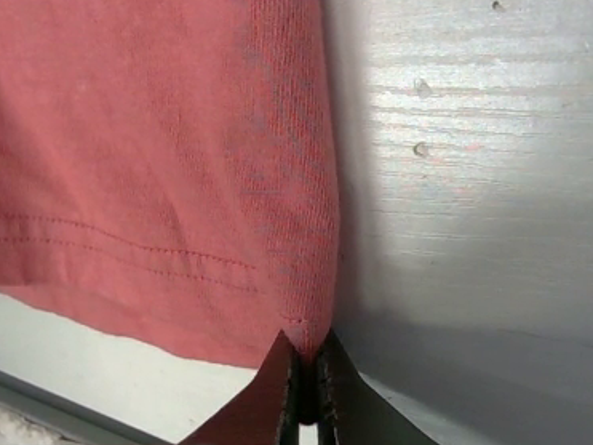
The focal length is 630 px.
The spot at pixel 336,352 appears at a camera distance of 5.1 in.
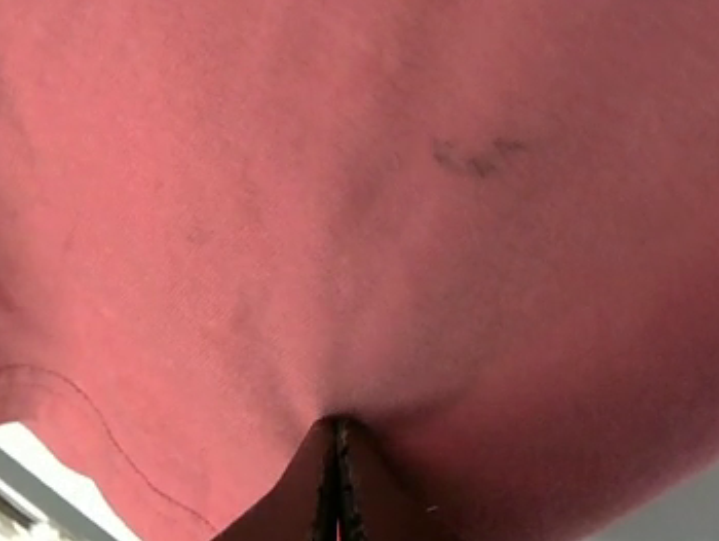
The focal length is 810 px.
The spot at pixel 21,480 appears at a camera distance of 10.2 in.
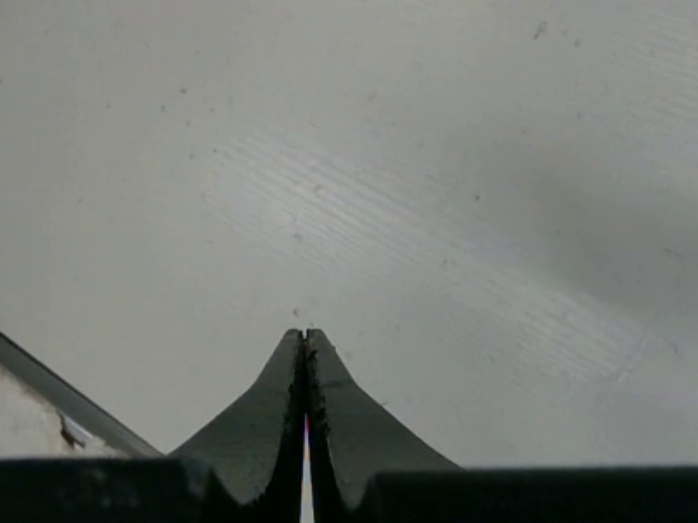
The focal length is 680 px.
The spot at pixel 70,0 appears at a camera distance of 14.0 in.
